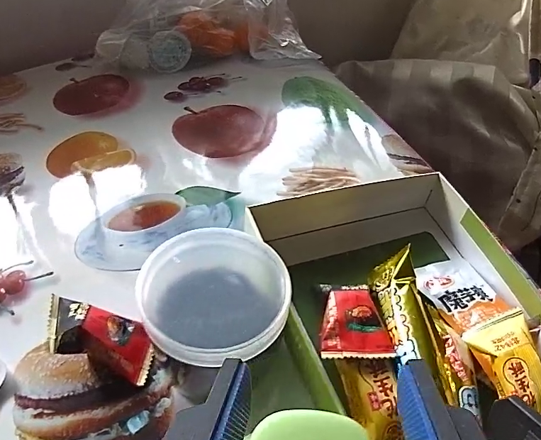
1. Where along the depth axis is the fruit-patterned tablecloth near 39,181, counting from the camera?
It's about 31.9 centimetres away.
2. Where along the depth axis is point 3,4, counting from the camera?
It's about 41.9 centimetres away.
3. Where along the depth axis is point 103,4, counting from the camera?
It's about 48.1 centimetres away.
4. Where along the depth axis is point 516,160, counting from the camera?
It's about 56.3 centimetres away.
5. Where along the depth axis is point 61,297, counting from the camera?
It's about 22.6 centimetres away.
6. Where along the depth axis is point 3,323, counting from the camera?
It's about 22.9 centimetres away.
